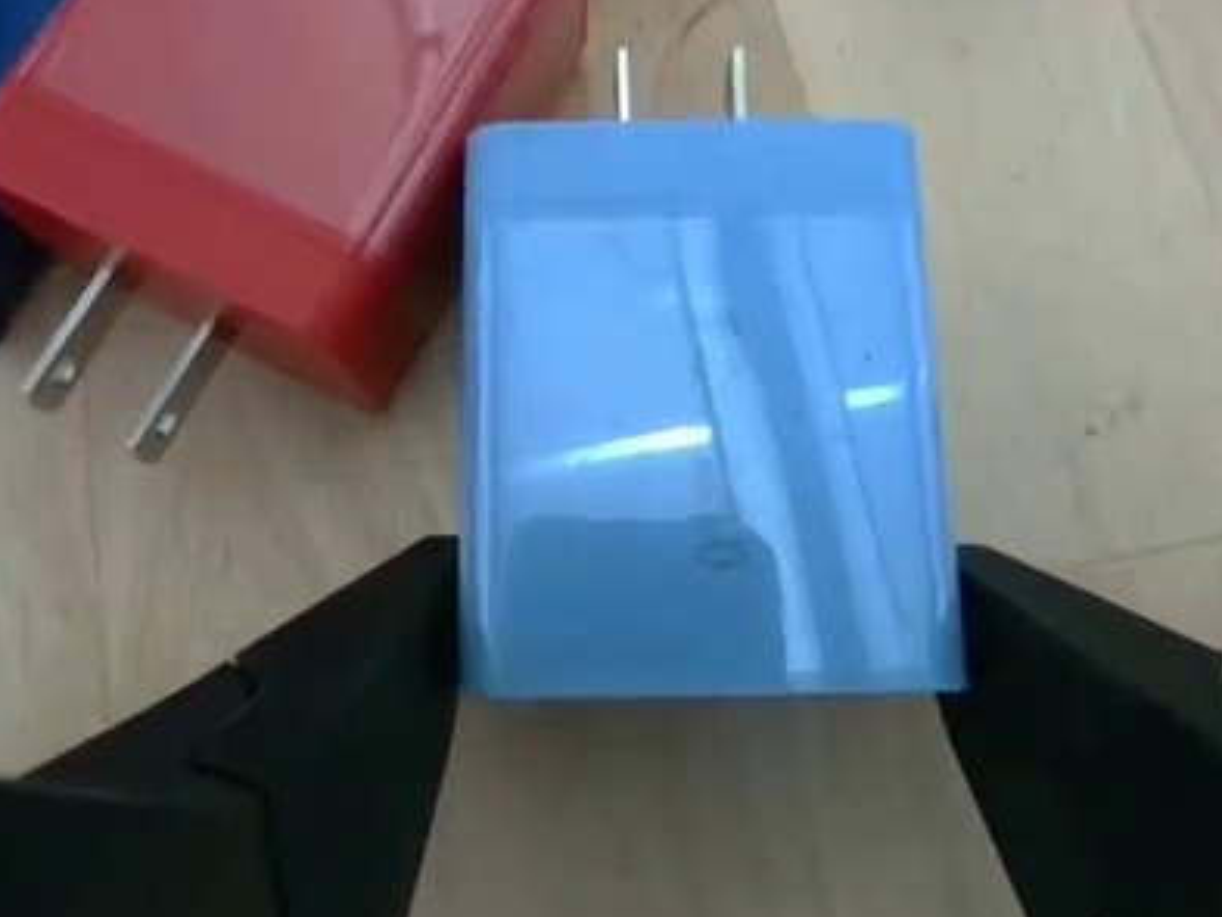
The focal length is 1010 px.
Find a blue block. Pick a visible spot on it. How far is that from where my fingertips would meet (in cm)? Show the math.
Where the fingertips would meet: pixel (692, 575), depth ≈ 10.9 cm
Blue block: pixel (707, 542), depth ≈ 8.8 cm
Forward = object depth - fingertip depth = 8.8 - 10.9 = -2.1 cm
Right of the fingertips ≈ -0.1 cm
Down from the fingertips ≈ -0.6 cm
Total distance = √(forward² + right² + down²) = √((-2.1)² + (-0.1)² + (-0.6)²) = 2.2 cm
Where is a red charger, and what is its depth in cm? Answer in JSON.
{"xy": [321, 10], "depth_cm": 9.9}
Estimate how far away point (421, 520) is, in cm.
11.3
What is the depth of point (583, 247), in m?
0.094
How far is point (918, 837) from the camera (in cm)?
10.5
